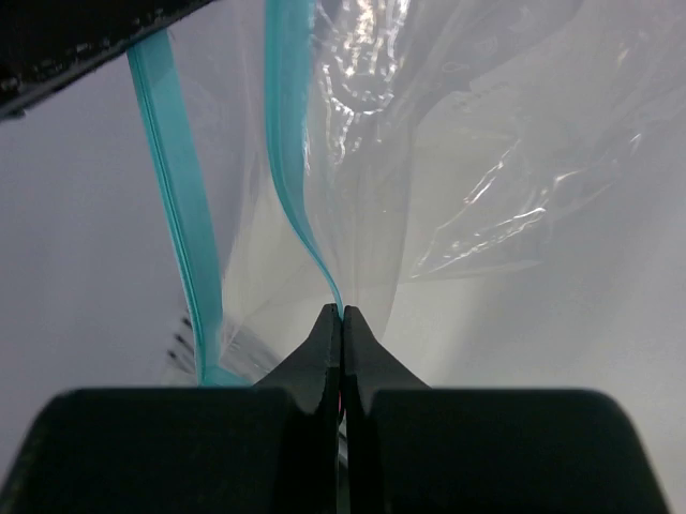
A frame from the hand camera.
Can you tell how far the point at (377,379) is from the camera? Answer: 3.3 inches
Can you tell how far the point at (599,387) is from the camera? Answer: 13.2 inches
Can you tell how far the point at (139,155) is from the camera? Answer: 20.3 inches
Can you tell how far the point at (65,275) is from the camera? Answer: 20.1 inches
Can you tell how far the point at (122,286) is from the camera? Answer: 22.4 inches
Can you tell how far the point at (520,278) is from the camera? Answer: 15.1 inches
